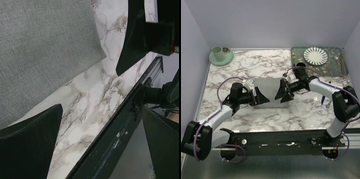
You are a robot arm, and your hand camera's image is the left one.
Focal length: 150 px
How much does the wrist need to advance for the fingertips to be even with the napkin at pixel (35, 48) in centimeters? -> 8.9
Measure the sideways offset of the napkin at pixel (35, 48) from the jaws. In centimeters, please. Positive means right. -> -9.1
